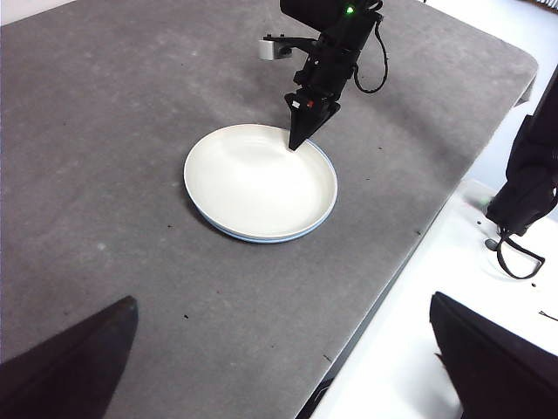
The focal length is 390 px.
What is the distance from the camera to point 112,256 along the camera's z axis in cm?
46.3

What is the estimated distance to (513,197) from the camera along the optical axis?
0.513 m

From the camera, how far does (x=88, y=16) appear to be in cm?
74.8

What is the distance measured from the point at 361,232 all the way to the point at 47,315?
37.6cm

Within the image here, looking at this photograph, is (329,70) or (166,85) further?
(166,85)

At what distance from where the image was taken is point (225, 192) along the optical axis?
529 millimetres

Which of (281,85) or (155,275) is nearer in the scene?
(155,275)

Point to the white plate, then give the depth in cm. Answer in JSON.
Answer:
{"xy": [256, 180], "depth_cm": 54.8}

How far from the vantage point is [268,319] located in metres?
0.441

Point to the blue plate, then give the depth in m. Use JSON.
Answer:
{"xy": [262, 238], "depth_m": 0.488}

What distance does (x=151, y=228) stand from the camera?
0.492m

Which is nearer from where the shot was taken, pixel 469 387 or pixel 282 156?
pixel 469 387

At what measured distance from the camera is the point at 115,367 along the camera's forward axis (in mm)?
109

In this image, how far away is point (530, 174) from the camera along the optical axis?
18.41 inches

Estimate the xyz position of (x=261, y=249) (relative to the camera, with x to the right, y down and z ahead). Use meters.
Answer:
(-0.031, 0.049, 0.494)

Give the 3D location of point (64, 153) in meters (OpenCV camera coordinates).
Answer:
(-0.303, -0.078, 0.546)

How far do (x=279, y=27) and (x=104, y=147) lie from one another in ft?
1.466

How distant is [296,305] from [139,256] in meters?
0.194

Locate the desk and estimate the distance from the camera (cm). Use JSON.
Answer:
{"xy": [105, 130], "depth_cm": 58.0}

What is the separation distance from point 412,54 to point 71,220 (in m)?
0.693
